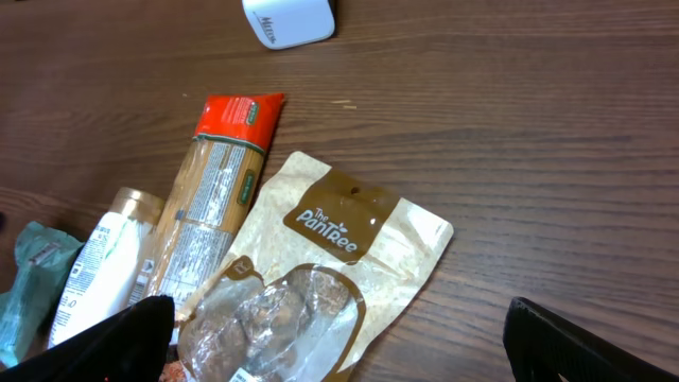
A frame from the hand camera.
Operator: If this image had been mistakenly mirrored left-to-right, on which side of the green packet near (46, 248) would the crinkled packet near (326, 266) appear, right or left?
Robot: Left.
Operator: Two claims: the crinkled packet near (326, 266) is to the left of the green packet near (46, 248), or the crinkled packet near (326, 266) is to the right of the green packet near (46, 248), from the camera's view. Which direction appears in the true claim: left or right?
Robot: Right.
